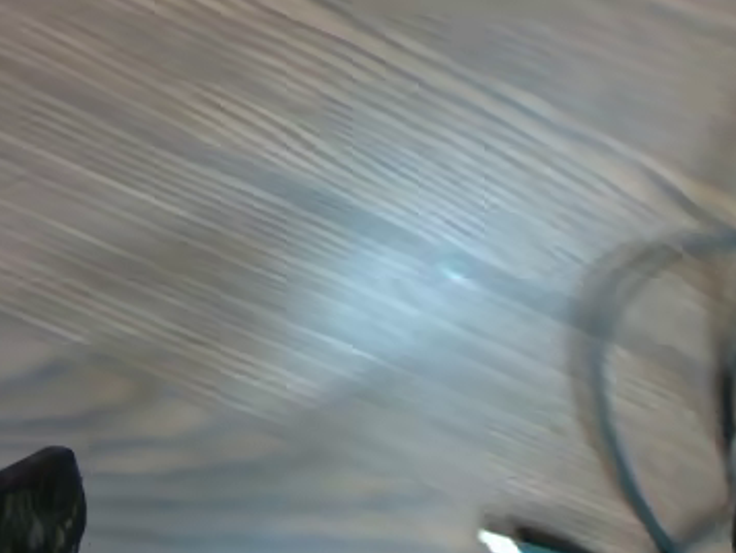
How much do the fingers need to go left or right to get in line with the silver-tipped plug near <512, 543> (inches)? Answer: Lining my fingers up with the silver-tipped plug near <512, 543> takes a sideways move of 1.5 inches right.
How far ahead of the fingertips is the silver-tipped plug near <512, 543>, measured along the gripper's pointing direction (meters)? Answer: Projected onto the approach axis, the distance from the fingertips to the silver-tipped plug near <512, 543> comes to 0.116 meters.
